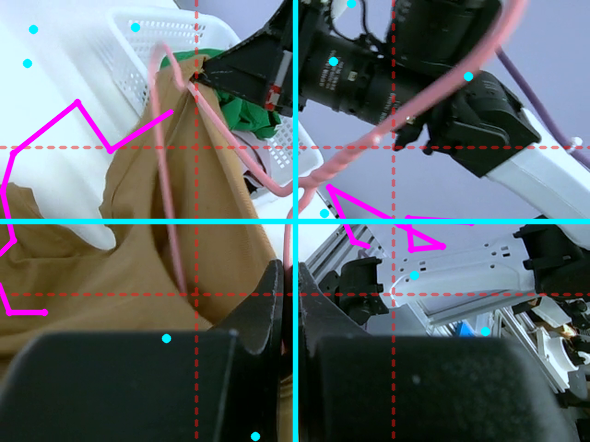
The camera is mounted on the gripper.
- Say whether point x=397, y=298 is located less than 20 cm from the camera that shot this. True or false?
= false
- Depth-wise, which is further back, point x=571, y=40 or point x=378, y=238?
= point x=378, y=238
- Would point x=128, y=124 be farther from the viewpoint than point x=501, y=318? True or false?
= false
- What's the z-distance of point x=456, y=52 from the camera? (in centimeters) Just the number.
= 26.3
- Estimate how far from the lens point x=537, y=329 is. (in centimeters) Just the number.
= 130.9
